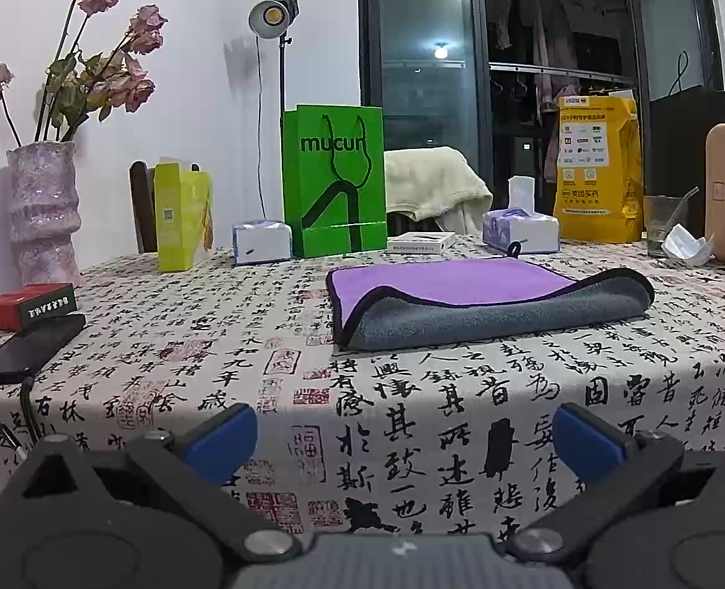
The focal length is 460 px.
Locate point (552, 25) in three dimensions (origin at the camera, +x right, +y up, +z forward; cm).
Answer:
(147.6, 217.5, 303.8)

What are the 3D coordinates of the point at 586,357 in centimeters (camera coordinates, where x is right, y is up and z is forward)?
(16.0, -4.6, 30.3)

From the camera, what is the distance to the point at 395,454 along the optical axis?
0.270 meters

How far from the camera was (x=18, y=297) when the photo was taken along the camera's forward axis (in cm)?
44.0

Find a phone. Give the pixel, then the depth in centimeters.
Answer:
(30, 347), 35.3 centimeters

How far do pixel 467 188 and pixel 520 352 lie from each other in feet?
4.743

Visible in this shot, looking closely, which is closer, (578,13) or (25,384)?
(25,384)

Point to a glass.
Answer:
(663,224)

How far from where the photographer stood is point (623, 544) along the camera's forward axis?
0.050 m

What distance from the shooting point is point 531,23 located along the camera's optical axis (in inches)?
120.27

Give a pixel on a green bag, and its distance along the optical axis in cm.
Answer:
(334, 181), 79.8 cm

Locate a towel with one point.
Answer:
[470,302]

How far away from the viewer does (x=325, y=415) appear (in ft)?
0.869

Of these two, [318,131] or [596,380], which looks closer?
[596,380]

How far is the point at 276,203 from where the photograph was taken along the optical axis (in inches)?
81.15

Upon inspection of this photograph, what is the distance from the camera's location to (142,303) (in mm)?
528

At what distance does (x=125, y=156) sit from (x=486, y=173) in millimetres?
1842

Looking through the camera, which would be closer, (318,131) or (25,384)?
(25,384)

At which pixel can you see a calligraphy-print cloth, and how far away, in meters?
(408, 395), 0.270 meters

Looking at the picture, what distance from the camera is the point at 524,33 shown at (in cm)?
310.5

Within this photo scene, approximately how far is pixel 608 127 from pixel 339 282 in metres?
0.645

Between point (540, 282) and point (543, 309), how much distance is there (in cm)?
15.9

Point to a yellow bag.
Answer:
(598,167)
